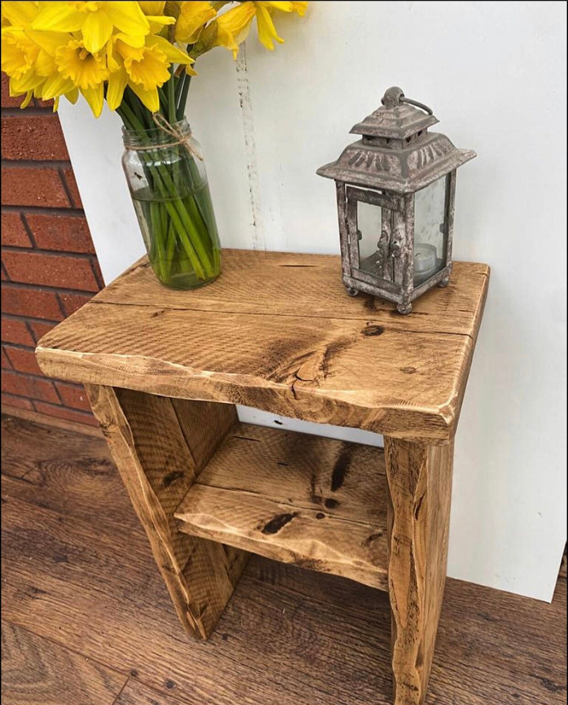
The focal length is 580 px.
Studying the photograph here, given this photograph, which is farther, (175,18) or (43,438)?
(43,438)

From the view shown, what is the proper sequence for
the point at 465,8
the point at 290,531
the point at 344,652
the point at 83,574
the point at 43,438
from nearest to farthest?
1. the point at 465,8
2. the point at 290,531
3. the point at 344,652
4. the point at 83,574
5. the point at 43,438

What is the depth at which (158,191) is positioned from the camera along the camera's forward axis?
2.64 feet

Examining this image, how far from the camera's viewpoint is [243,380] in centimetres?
69

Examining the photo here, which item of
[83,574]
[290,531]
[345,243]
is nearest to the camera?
[345,243]

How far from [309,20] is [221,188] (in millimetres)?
300

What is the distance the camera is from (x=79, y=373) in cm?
80

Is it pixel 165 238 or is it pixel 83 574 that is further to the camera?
pixel 83 574

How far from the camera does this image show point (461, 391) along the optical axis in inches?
25.9

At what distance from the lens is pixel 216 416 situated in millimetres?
1155

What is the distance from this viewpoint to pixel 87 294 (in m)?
1.46

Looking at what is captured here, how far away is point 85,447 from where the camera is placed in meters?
1.75

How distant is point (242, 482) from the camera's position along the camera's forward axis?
107cm

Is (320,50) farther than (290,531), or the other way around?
(290,531)

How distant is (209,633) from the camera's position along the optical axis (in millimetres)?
1216

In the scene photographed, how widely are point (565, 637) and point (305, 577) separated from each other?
53 centimetres

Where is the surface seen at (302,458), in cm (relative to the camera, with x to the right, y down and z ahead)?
(4, 20, 110)

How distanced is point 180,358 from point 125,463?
1.04 feet

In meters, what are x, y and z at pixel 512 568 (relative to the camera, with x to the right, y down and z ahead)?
(0.47, 0.44, 1.19)

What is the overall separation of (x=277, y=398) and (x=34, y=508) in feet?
3.91

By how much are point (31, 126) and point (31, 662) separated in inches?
44.8

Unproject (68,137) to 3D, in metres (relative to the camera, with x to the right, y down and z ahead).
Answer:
(-0.39, -0.39, 1.05)

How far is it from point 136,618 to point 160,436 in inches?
20.8
